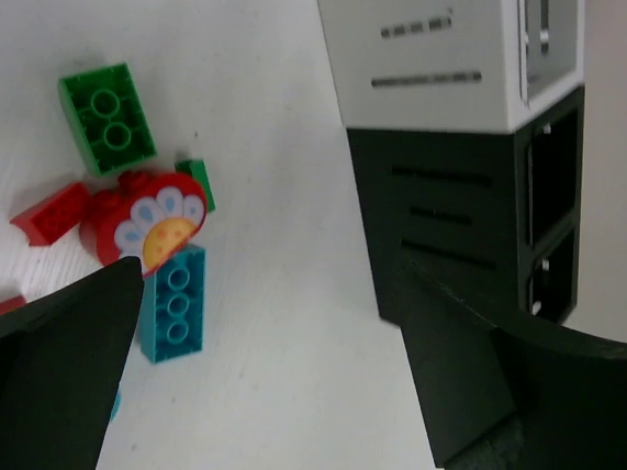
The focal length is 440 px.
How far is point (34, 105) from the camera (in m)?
0.205
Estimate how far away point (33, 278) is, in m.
0.216
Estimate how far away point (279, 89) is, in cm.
29.4
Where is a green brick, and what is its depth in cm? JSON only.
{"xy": [100, 102], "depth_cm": 20.9}
